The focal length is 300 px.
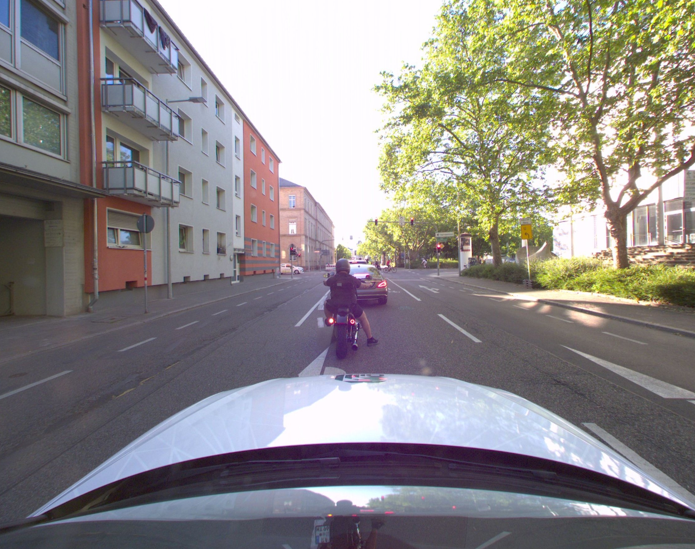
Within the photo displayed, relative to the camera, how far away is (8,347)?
6.31 metres

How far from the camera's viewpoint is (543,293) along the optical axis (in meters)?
12.3

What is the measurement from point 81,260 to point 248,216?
14.2 m

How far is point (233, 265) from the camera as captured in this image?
20.3m

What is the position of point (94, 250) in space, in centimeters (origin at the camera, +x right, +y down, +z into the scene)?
(-799, -78, 974)

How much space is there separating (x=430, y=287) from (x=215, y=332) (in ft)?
41.6

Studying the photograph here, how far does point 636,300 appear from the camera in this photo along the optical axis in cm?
933

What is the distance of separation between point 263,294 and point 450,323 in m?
10.7

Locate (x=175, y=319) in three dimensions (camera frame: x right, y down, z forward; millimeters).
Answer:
(-5138, 1292, 9220)

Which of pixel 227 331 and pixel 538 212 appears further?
pixel 538 212

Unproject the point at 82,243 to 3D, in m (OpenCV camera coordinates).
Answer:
(-8.29, -0.98, 9.62)

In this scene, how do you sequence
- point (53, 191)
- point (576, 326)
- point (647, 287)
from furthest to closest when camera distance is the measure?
point (647, 287) > point (53, 191) > point (576, 326)

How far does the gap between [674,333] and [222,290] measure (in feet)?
58.7

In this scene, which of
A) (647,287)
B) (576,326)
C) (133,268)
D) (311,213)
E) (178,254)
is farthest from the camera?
(311,213)

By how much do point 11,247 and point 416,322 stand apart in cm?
1215

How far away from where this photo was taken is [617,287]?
1001cm

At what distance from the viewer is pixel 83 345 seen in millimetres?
6525

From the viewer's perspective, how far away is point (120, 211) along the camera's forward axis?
1092 cm

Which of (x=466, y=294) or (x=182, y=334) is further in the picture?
(x=466, y=294)

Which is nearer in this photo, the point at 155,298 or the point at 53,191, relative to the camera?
the point at 53,191

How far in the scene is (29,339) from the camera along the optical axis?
685cm

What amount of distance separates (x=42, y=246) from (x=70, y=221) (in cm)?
115

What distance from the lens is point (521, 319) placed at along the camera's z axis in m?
7.68
